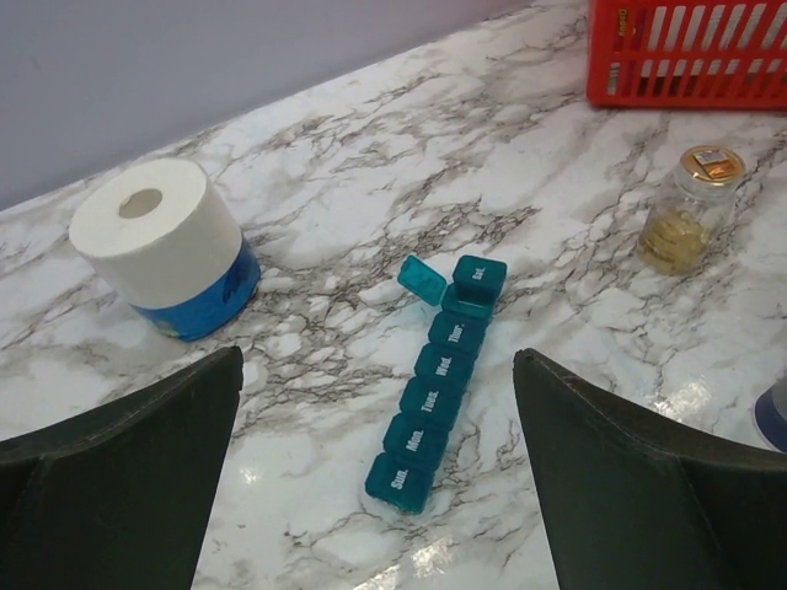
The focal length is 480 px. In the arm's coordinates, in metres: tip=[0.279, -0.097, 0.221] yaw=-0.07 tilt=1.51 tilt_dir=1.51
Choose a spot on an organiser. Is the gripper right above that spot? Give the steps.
Organiser: pixel (400, 478)
Going straight down, the gripper lands at: (432, 515)
Offset right in the picture ≈ -0.017 m
Offset up in the picture ≈ 0.017 m
Picture right, in the arm's axes = (cos(yaw), sin(yaw)) = (cos(-0.07), sin(-0.07)) = (0.998, -0.070)
Picture up, in the arm's axes = (-sin(yaw), cos(yaw)) = (0.070, 0.998)
Move = offset right × picture right + offset up × picture up = -0.017 × (0.998, -0.070) + 0.017 × (0.070, 0.998) = (-0.016, 0.018) m
Goal = tip + move = (0.279, -0.097) + (-0.016, 0.018) = (0.263, -0.079) m
Length of the move = √((-0.016)² + 0.018²) = 0.024 m
Lined up (within 0.02 m)? 0.024 ≥ 0.02, so no
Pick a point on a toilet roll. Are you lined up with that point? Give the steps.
Toilet roll: pixel (156, 232)
Going straight down, the gripper lands at: (432, 515)
Offset right in the picture ≈ -0.177 m
Offset up in the picture ≈ 0.166 m
Picture right, in the arm's axes = (cos(yaw), sin(yaw)) = (cos(-0.07), sin(-0.07)) = (0.998, -0.070)
Picture up, in the arm's axes = (-sin(yaw), cos(yaw)) = (0.070, 0.998)
Move = offset right × picture right + offset up × picture up = -0.177 × (0.998, -0.070) + 0.166 × (0.070, 0.998) = (-0.165, 0.178) m
Goal = tip + move = (0.279, -0.097) + (-0.165, 0.178) = (0.114, 0.081) m
Length of the move = √((-0.165)² + 0.178²) = 0.243 m
Lined up (within 0.02 m)? 0.243 ≥ 0.02, so no
